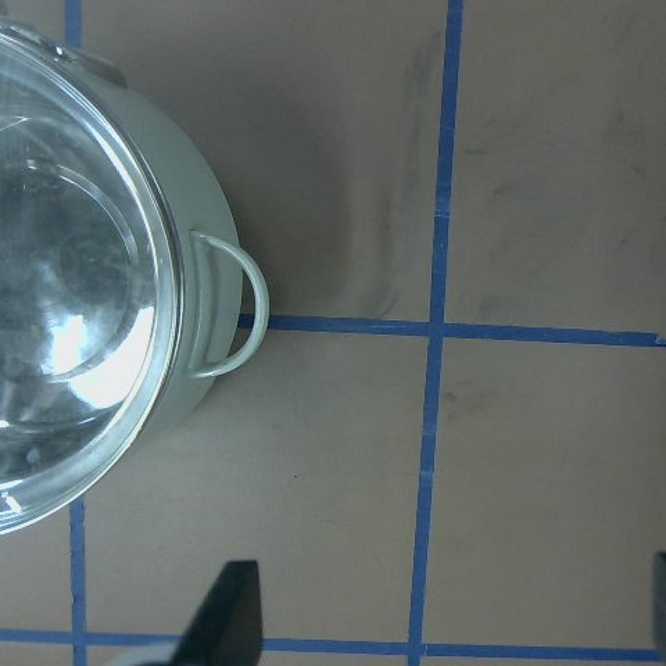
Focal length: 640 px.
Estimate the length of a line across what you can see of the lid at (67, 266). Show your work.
True size ~ 20.1 cm
Opposite edges: (67, 79), (67, 501)
Size in pixels = 501 - 79 = 422 px
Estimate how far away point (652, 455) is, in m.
0.454
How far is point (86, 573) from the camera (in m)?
0.453
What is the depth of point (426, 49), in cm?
41.1
